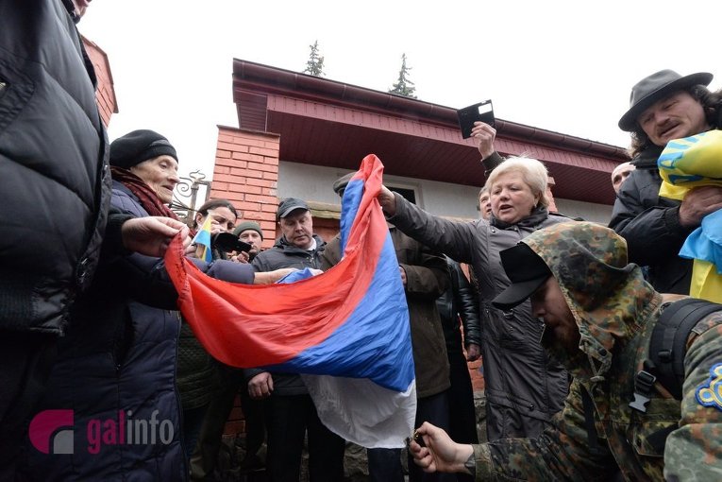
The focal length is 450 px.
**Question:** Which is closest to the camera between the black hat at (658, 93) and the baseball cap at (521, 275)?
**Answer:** the baseball cap

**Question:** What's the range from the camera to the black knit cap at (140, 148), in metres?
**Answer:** 1.45 m

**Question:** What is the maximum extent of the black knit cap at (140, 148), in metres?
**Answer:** 0.20 m

